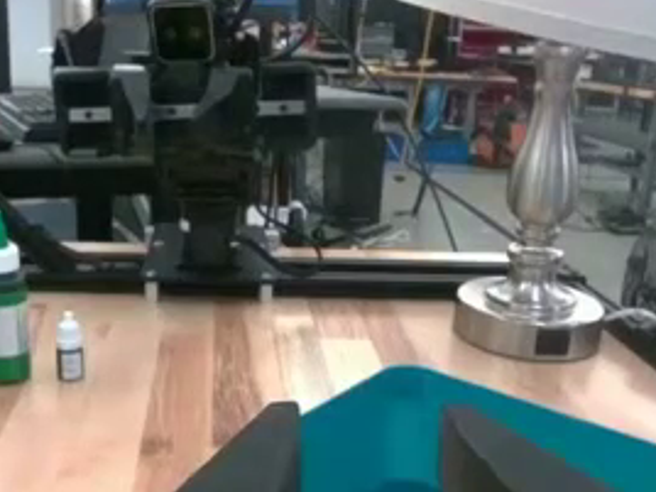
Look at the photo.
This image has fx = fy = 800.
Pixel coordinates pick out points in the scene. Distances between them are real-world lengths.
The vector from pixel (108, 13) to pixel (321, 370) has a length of 107.2cm.
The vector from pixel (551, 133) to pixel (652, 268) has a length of 234.4cm.
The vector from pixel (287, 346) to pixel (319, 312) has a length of 9.1cm.
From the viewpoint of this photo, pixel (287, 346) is 64.7cm away.
